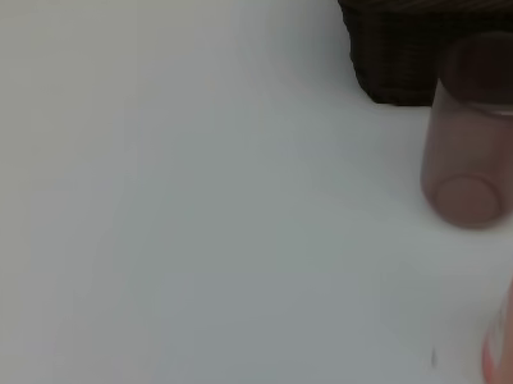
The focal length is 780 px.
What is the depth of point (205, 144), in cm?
51.2
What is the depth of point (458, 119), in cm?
40.5
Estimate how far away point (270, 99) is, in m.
0.535
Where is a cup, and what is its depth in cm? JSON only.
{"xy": [504, 86], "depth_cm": 40.1}
